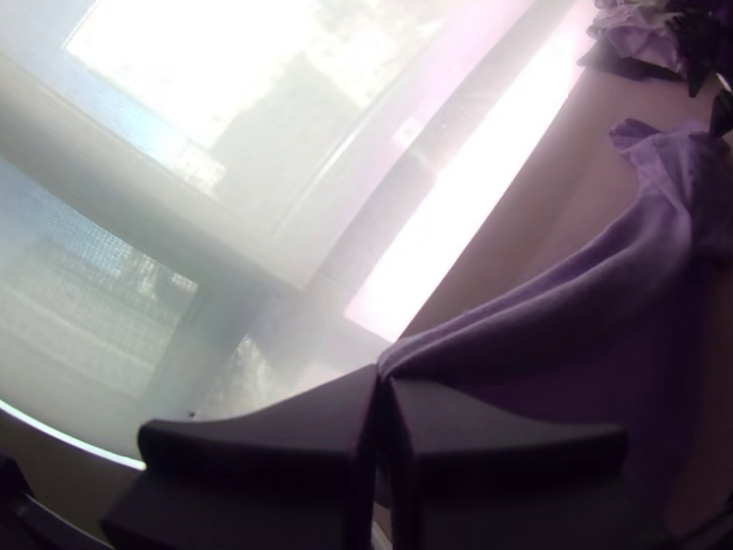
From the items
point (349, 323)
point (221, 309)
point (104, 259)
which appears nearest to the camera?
point (104, 259)

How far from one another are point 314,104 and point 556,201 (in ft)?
1.34

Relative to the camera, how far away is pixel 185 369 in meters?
0.57

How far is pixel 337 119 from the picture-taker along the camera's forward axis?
528 millimetres

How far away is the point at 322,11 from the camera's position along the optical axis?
0.44 metres

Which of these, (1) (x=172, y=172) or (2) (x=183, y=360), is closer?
(1) (x=172, y=172)

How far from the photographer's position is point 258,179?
514 millimetres

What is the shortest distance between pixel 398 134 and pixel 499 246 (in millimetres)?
259

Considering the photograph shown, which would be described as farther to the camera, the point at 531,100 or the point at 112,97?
the point at 531,100

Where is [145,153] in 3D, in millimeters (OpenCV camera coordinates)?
(-329, -180, 423)

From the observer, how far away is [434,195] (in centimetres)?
65.1

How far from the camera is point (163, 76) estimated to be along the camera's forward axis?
0.39m

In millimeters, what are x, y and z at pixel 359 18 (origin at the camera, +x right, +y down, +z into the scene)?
(-15, -424, 469)

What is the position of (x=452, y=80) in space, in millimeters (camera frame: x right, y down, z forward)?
(158, -367, 577)

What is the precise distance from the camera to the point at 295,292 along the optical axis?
2.003 feet

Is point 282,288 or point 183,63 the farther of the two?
point 282,288

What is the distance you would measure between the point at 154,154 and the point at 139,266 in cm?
17.6

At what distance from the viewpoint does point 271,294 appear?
59.3cm

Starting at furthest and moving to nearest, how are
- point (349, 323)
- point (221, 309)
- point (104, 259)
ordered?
point (349, 323) → point (221, 309) → point (104, 259)

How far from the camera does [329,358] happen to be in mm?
692

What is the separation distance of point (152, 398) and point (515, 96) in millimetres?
966

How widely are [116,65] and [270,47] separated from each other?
24.2 centimetres

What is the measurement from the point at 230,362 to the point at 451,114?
61.9cm
